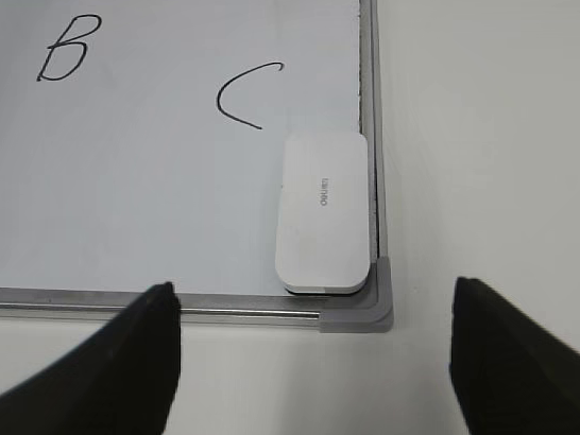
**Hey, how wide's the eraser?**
6.2 cm.

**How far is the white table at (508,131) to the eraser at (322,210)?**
17.9 cm.

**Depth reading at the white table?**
42.4 cm.

